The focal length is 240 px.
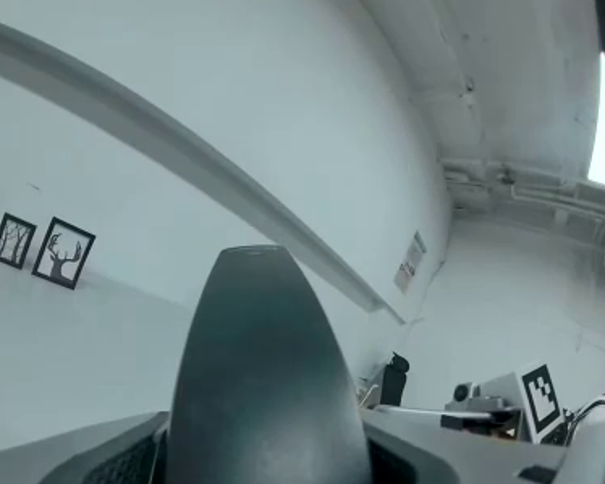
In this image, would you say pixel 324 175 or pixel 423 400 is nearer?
pixel 324 175

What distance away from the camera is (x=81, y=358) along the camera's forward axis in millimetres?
326

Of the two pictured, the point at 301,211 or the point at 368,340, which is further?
the point at 368,340

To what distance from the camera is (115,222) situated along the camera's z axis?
835 mm

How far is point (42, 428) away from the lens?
14.5 cm

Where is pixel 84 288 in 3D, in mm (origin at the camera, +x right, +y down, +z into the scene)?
(-727, 123, 611)

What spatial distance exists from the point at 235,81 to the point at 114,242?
84.9 cm

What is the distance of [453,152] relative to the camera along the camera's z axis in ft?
7.429

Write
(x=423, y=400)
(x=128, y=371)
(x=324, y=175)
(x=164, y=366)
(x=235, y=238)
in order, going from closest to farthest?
1. (x=128, y=371)
2. (x=164, y=366)
3. (x=235, y=238)
4. (x=324, y=175)
5. (x=423, y=400)

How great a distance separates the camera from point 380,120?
65.96 inches

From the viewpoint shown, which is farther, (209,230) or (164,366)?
(209,230)

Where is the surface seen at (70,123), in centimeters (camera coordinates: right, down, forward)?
(-83.7, -51.9, 66.9)

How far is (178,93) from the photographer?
2.692 feet

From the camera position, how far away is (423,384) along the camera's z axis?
7.261 ft

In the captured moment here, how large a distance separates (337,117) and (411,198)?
105.1 cm

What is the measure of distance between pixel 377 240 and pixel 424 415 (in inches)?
69.06

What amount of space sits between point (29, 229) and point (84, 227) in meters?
0.307

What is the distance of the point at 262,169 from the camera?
1110 millimetres

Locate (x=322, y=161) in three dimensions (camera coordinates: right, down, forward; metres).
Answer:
(0.115, -0.439, 1.358)

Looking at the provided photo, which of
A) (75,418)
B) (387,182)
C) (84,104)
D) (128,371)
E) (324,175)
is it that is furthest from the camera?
(387,182)

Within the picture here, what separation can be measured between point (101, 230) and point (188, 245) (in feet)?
1.288

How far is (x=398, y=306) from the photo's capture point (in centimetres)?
231.6

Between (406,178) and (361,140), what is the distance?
0.650m
